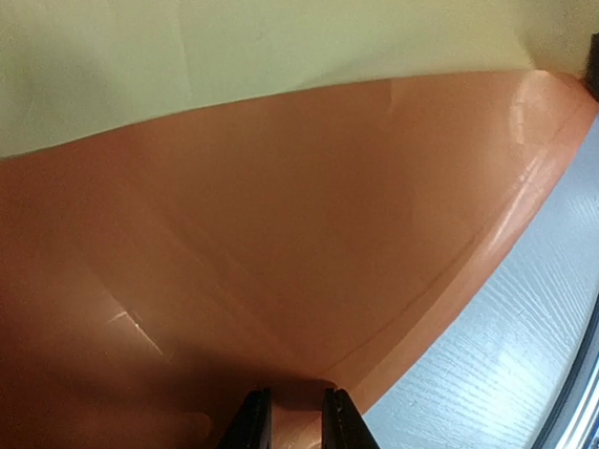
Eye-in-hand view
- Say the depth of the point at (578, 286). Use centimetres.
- 16.7 cm.
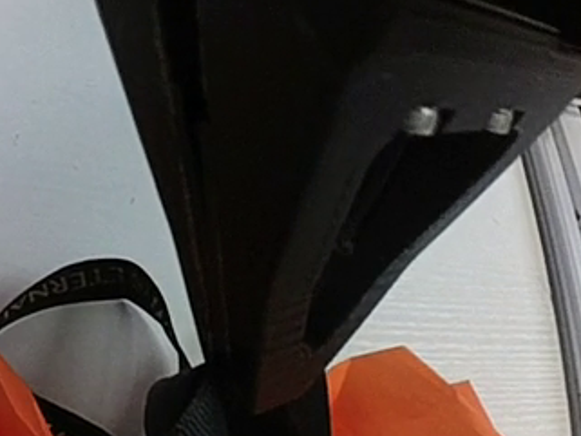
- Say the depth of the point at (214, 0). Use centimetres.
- 5.9 cm.
